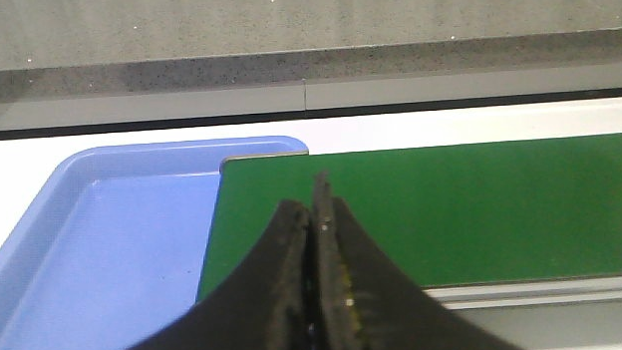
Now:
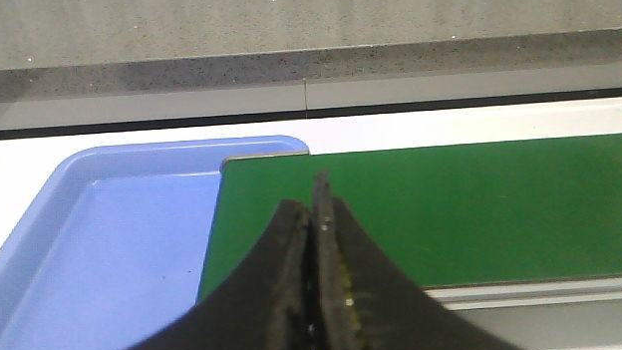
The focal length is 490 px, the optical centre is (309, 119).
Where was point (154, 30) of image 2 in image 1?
[153, 30]
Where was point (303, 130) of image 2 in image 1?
[303, 130]
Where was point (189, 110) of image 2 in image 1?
[189, 110]
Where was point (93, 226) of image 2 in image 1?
[92, 227]
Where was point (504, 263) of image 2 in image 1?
[503, 263]
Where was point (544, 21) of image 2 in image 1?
[543, 21]
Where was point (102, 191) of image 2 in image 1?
[101, 192]
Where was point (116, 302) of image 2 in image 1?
[115, 302]
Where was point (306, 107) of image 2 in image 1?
[306, 107]
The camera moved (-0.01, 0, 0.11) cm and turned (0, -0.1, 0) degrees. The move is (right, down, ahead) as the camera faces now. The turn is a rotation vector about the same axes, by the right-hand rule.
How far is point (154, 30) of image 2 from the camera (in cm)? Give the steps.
In image 1: (153, 30)
Lens distortion: small
With the camera's turn undone = (153, 30) rotated by (0, 0.1, 0) degrees = (154, 30)
Disparity in x = 154 − 154 = 0 px, too small to triangulate
Depth ≈ 64.0 cm
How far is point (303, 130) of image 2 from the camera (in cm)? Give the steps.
In image 1: (303, 130)
Lens distortion: small
With the camera's turn undone = (303, 130) rotated by (0, 0.1, 0) degrees = (304, 130)
Disparity in x = 304 − 303 = 1 px, too small to triangulate
Depth ≈ 59.5 cm
